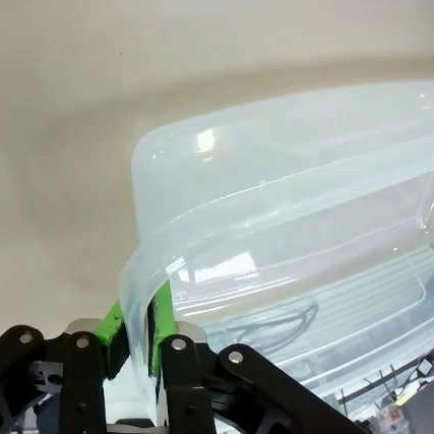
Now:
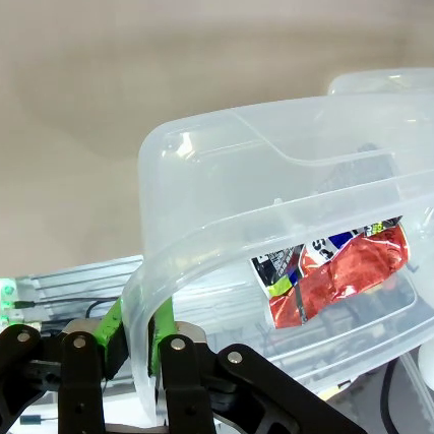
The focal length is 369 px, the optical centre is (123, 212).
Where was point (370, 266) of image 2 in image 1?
out of view
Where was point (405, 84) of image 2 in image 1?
out of view
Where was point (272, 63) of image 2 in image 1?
out of view
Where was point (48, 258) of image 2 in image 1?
[304, 281]
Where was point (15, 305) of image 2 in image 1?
hidden
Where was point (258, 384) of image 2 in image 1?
on the gripper
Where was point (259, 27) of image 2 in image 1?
out of view
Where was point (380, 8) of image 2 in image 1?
out of view
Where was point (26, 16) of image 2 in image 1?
out of view
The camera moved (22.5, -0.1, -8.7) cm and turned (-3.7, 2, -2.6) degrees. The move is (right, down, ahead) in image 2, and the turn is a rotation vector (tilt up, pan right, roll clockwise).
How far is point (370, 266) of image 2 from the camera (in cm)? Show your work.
In image 1: out of view, so can't triangulate
Depth: about 20.5 cm
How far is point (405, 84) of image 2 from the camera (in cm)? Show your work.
In image 1: out of view, so can't triangulate
Depth: about 28.5 cm
